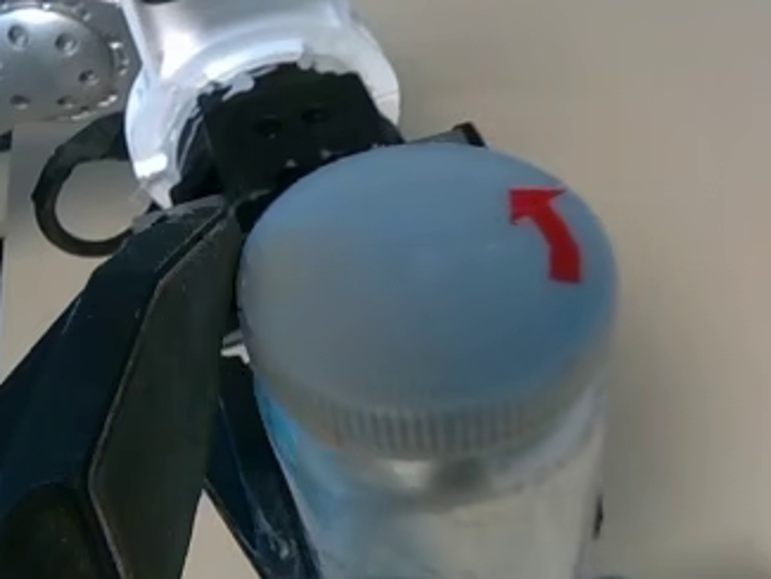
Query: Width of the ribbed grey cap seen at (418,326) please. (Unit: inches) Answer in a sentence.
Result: From the image, the width of the ribbed grey cap seen at (418,326) is estimated at 2.0 inches.
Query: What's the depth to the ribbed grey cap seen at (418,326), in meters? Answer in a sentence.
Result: The range from the camera to the ribbed grey cap seen at (418,326) is 0.118 meters.
